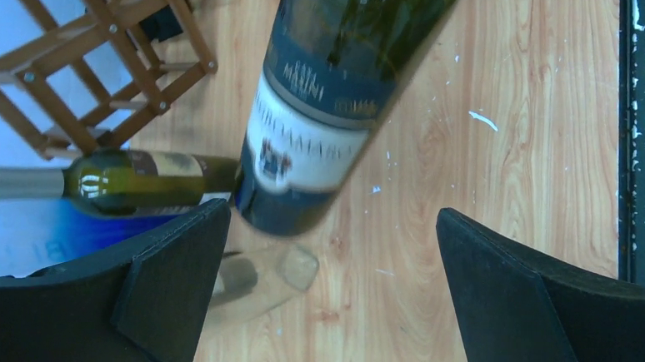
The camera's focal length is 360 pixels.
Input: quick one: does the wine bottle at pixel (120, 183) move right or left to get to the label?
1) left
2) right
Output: 2
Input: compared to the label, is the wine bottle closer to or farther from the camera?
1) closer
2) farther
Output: 2
